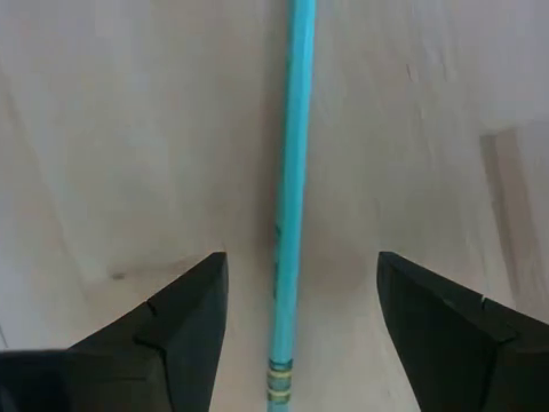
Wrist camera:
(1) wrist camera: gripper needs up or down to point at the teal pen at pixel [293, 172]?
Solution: Up.
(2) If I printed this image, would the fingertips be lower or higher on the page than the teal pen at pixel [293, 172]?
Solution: Lower.
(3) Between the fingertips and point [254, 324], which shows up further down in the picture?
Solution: Point [254, 324].
